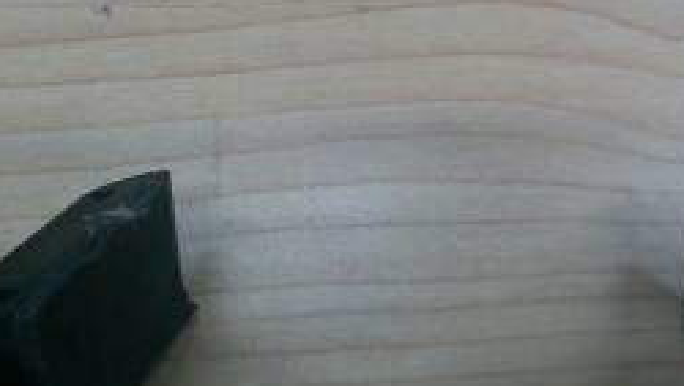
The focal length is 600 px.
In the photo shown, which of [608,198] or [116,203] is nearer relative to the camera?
[116,203]

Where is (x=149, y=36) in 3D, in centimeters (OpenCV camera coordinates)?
(-4.0, -3.3, 12.8)

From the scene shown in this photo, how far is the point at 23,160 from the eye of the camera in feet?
0.381

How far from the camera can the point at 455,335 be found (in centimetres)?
9.7

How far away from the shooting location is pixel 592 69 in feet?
0.388

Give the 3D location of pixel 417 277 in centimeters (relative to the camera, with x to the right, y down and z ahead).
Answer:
(1.3, 1.5, 10.2)

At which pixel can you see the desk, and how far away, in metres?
(376,23), 0.126 metres

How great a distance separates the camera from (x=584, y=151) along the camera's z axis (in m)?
0.110

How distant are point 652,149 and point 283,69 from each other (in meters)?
0.074

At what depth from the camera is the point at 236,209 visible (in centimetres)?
10.9

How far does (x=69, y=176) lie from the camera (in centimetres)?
11.4

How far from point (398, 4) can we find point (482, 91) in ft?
0.093

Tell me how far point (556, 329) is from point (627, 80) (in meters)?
0.055

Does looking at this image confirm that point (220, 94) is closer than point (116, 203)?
No

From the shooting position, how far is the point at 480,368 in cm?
9.4

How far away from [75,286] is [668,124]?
106mm

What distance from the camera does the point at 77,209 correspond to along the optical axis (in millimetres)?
77
